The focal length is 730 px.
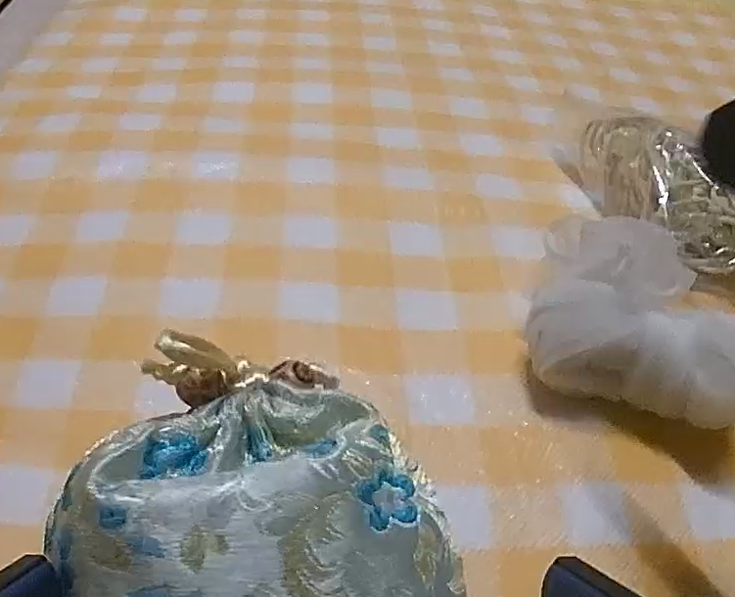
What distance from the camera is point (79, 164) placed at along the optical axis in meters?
0.289

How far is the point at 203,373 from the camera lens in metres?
0.159

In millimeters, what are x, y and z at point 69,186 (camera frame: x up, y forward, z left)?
(48, 277, 119)

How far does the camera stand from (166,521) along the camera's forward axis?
117mm

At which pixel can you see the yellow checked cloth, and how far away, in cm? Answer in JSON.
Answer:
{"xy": [303, 90], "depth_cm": 35.8}

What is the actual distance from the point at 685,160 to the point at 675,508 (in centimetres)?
15.0

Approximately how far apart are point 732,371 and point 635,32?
1.252 ft

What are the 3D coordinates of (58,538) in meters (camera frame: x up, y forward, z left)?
(-0.046, 0.126, 0.060)

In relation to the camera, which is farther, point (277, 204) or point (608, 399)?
point (277, 204)

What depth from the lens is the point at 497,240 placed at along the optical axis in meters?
0.276

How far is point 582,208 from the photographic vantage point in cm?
30.1

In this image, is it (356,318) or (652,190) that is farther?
(652,190)

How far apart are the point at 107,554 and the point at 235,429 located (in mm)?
34

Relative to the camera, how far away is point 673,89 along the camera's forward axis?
0.425m

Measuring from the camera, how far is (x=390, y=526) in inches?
4.99

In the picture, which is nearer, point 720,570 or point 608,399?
point 720,570

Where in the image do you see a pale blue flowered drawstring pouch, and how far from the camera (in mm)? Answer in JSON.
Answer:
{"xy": [256, 565], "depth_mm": 117}

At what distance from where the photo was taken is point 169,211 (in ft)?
0.883

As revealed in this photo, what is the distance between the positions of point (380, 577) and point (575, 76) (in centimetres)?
36.9
